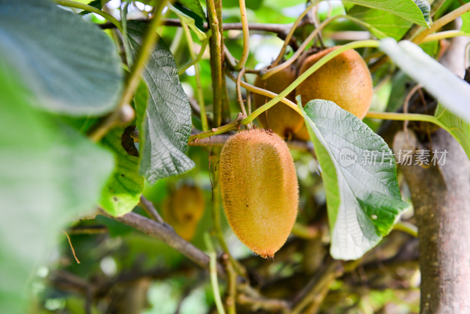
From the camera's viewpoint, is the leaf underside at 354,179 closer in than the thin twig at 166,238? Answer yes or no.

Yes

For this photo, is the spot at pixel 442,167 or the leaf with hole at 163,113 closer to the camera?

The leaf with hole at 163,113

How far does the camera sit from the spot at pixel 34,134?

193 mm

